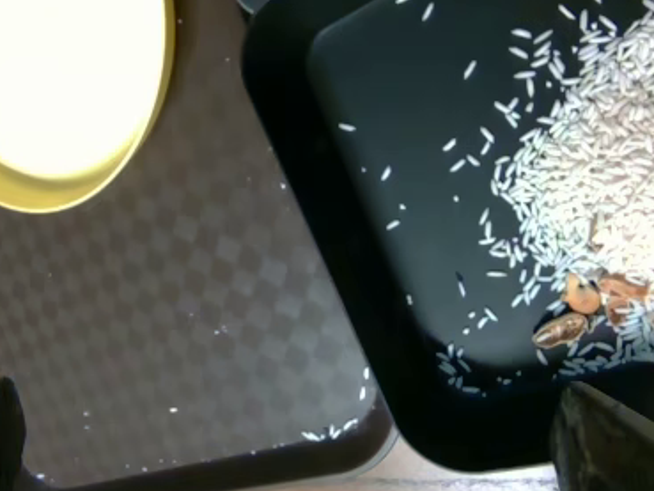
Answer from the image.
[request] Does the spot at x=220, y=341 fall at a range of less than 430 mm from the camera?
[reply] Yes.
[request] Does the spot at x=594, y=22 fall at a range of less than 440 mm from the camera?
[reply] Yes.
[request] Does the spot at x=374, y=477 fall at a range of less than 360 mm from the camera?
[reply] Yes.
